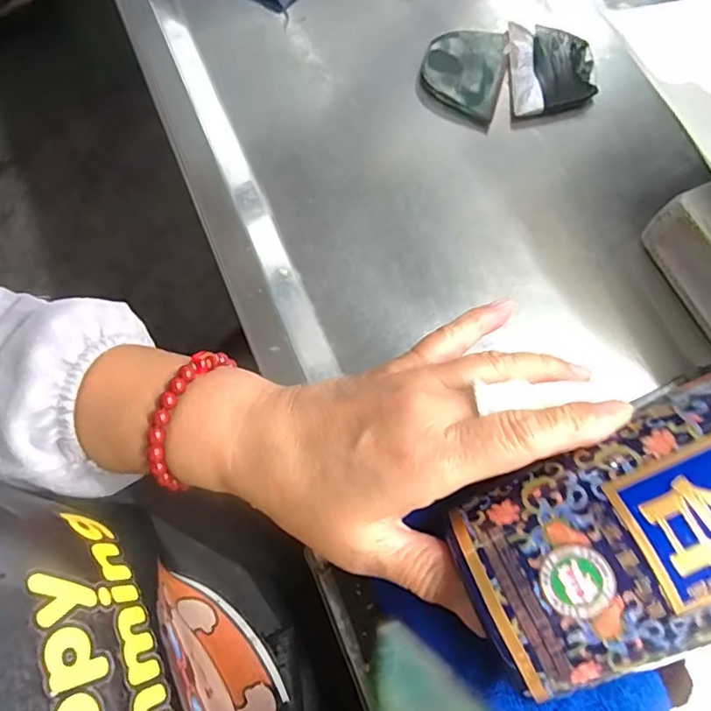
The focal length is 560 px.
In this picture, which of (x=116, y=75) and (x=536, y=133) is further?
(x=116, y=75)

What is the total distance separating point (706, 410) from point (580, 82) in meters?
0.302

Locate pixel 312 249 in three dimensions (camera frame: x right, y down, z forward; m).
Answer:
(-0.028, -0.068, 0.364)

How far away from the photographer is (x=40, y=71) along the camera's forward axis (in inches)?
52.94

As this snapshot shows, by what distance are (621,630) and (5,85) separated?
5.444 ft

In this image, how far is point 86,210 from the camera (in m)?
1.046

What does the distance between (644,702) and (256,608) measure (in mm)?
196

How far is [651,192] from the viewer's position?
0.389 metres

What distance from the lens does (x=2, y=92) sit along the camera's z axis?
1.359 meters

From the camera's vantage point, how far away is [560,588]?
18.7cm

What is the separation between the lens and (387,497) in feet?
0.685

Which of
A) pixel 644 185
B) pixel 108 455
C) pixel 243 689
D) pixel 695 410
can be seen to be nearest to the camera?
pixel 695 410

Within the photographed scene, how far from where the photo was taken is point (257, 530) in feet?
1.305

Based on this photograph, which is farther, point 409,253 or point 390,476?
point 409,253

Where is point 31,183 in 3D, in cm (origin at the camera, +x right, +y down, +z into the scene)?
(-62.5, -33.1, 108.6)

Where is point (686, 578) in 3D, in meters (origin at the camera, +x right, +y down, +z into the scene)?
(0.105, 0.071, 0.179)

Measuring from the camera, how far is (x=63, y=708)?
0.168 meters

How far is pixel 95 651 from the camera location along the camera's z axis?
186mm

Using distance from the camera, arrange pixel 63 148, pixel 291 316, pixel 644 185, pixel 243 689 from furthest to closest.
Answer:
1. pixel 63 148
2. pixel 644 185
3. pixel 291 316
4. pixel 243 689

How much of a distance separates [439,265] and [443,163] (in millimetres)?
80

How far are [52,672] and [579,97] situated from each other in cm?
44.6

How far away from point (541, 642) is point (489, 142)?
328 millimetres

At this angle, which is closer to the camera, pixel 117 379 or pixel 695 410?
pixel 695 410
